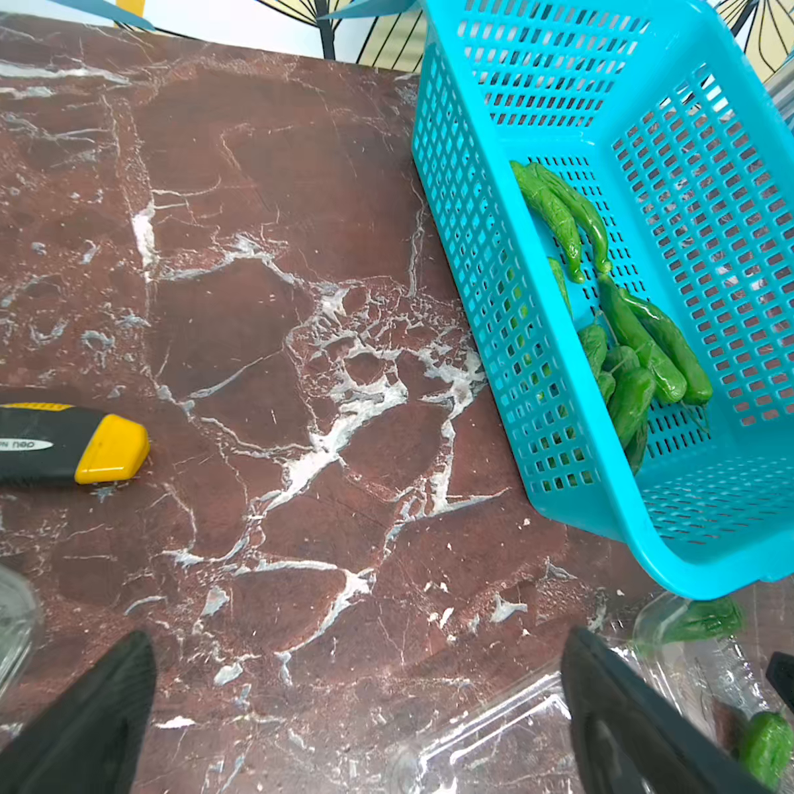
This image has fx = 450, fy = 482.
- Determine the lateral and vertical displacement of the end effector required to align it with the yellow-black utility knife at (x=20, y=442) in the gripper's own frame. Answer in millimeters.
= 153 left, 21 down
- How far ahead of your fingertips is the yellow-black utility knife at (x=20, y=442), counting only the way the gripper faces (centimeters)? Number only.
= 10.9
